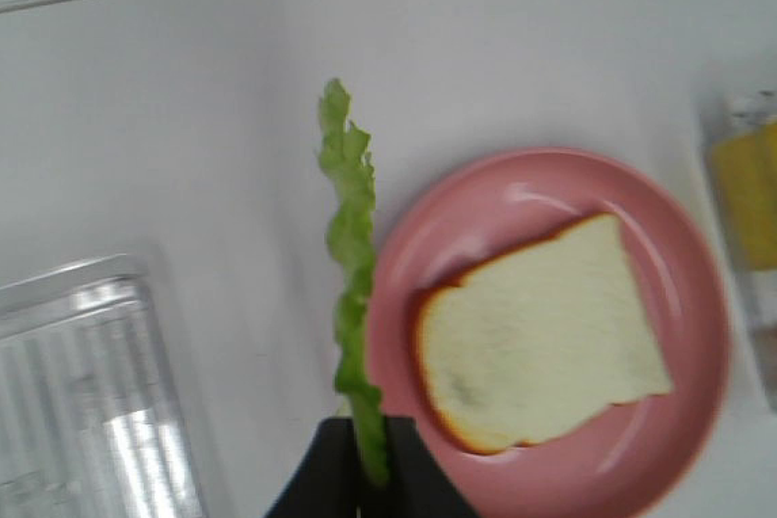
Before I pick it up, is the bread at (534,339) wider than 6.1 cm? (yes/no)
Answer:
Yes
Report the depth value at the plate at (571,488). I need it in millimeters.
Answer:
Approximately 367 mm
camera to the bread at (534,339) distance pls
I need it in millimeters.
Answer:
Approximately 346 mm
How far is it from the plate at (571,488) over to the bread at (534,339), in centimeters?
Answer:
Approximately 8.9 cm
